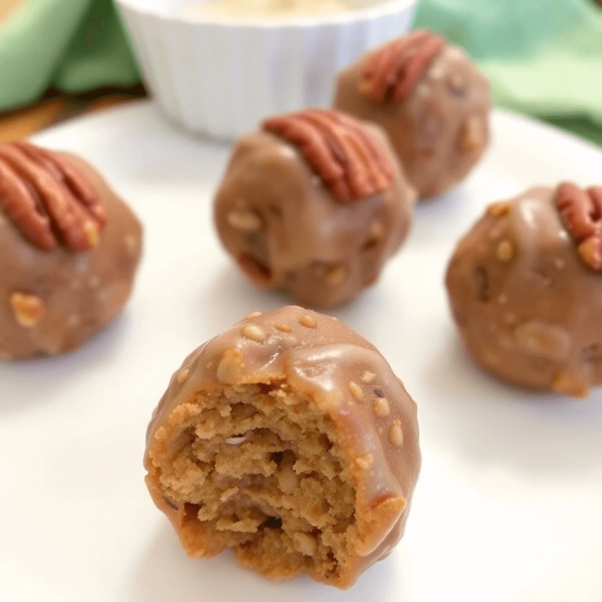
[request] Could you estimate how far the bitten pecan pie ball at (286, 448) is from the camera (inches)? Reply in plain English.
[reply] Measured from the camera, the bitten pecan pie ball at (286, 448) is 6.4 inches away.
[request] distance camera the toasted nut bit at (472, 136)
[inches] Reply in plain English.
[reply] In camera coordinates, the toasted nut bit at (472, 136) has a depth of 9.5 inches.
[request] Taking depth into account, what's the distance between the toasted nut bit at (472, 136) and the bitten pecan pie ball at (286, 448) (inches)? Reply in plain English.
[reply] The distance separating the toasted nut bit at (472, 136) and the bitten pecan pie ball at (286, 448) is roughly 4.2 inches.
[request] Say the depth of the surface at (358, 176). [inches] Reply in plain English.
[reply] The surface at (358, 176) is at a depth of 8.1 inches.
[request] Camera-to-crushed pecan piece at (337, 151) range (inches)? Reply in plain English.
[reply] Along the camera's viewing axis, the crushed pecan piece at (337, 151) is 8.2 inches out.
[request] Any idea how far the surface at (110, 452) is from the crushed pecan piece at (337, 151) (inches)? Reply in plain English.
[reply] The crushed pecan piece at (337, 151) lies at a distance from the surface at (110, 452) of about 2.7 inches.
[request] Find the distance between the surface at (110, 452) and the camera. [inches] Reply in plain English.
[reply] The image puts the surface at (110, 452) at a depth of 7.4 inches.
